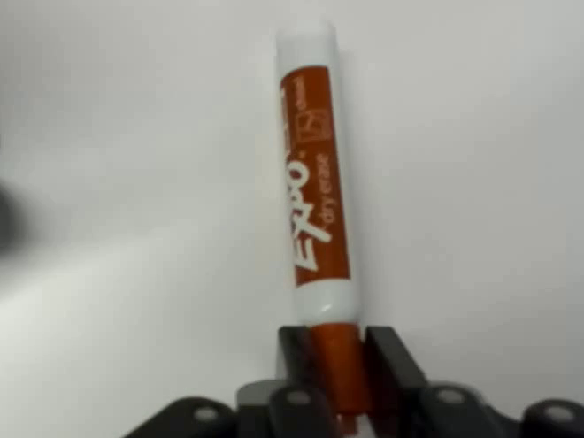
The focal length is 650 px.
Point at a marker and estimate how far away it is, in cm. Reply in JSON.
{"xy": [328, 302], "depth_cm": 17.3}
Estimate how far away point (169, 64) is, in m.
0.200
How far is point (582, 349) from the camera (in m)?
0.208
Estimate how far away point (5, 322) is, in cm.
17.8
